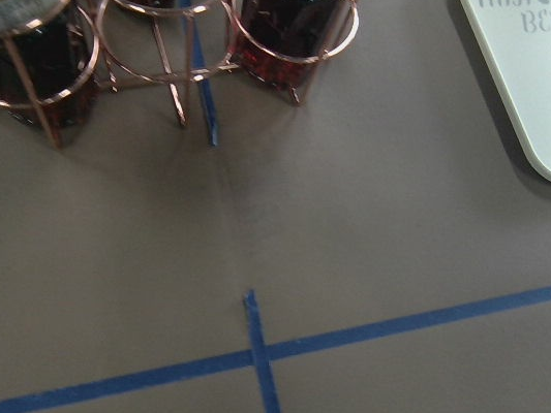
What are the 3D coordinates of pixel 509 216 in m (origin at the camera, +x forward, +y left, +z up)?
(0.369, -0.176, -0.008)

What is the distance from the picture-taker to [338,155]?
1.182ft

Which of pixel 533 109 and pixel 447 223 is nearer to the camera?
pixel 447 223

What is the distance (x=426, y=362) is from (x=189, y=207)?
0.188 m

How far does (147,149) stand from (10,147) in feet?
0.293

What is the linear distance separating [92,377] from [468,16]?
406 millimetres

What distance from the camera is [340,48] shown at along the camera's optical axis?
329 millimetres

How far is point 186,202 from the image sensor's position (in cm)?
32.6

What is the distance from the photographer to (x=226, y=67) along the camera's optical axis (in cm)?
35.9

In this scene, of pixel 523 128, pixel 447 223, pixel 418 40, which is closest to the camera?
pixel 447 223

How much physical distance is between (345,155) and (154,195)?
0.143 metres

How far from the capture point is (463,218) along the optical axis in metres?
0.361

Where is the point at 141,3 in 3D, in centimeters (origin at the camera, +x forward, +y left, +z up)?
(35.7, 10.0, 15.1)

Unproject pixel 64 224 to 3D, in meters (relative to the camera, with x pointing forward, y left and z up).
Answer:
(0.305, 0.136, -0.012)

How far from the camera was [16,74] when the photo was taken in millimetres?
262

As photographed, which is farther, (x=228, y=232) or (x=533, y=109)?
(x=533, y=109)

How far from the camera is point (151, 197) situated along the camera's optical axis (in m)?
0.322

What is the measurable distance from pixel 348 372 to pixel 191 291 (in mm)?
113

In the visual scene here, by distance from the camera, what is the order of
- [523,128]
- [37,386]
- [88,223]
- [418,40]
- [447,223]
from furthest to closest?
[418,40], [523,128], [447,223], [88,223], [37,386]

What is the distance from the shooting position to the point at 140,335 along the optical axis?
0.952ft

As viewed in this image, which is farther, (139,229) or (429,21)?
(429,21)

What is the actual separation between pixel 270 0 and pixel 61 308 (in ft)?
0.736

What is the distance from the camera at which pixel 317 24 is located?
0.988 feet
